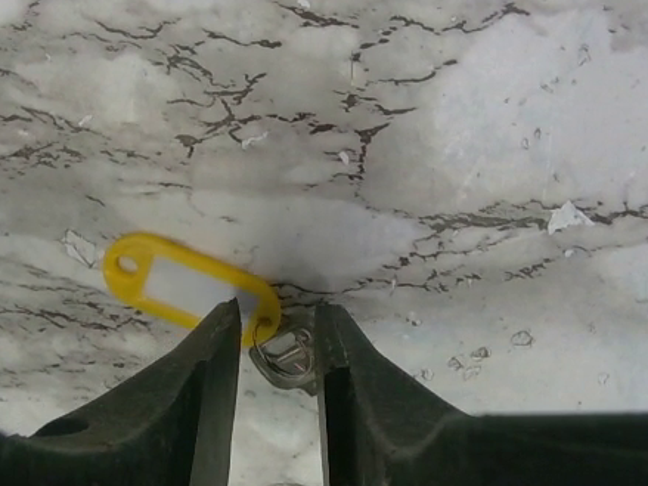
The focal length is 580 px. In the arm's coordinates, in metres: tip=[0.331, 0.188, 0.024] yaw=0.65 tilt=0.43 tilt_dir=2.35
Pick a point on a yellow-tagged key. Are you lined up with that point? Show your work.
Yellow-tagged key: pixel (183, 284)
Where the gripper would land: (279, 299)
Gap right in the picture ≈ -0.025 m
Gap up in the picture ≈ 0.003 m
Picture right, in the arm's axes = (cos(yaw), sin(yaw)) = (cos(0.65), sin(0.65)) = (0.796, 0.605)
Picture up, in the arm's axes = (-sin(yaw), cos(yaw)) = (-0.605, 0.796)
Move = gap right × picture right + gap up × picture up = -0.025 × (0.796, 0.605) + 0.003 × (-0.605, 0.796) = (-0.022, -0.013) m
Target = tip + move = (0.331, 0.188) + (-0.022, -0.013) = (0.309, 0.175) m
Distance to move = √((-0.022)² + (-0.013)²) = 0.026 m
Lined up (within 0.02 m)? 0.026 ≥ 0.02, so no
